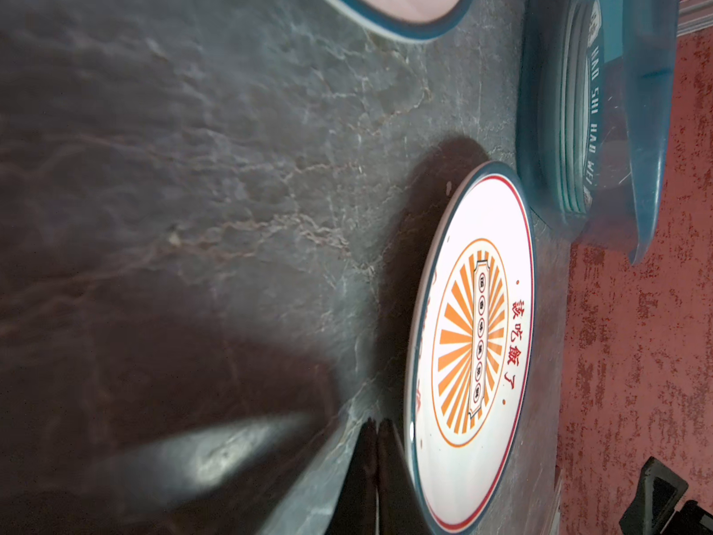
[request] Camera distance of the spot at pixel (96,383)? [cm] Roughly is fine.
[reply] 6 centimetres, roughly.
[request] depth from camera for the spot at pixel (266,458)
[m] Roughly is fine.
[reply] 0.08 metres, roughly.
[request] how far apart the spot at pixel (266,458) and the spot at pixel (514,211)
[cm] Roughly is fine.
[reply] Approximately 17 centimetres.
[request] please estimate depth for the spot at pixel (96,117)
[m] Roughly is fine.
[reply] Somewhere near 0.05 metres.
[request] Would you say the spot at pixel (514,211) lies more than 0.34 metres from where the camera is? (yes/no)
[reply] no
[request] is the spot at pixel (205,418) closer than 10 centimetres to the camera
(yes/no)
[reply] yes
